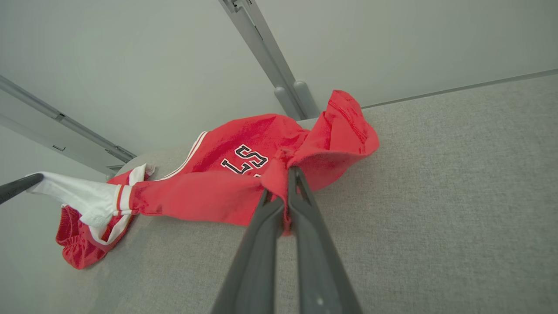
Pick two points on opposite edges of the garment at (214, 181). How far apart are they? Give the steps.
Real size ≈ 37.4 cm
Edge pixels: (91, 226), (369, 126)
Size in pixels = √((369 − 91)² + (226 − 126)²) = 295 px
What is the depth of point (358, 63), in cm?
55.3
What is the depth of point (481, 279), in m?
0.161
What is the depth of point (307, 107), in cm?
70.9
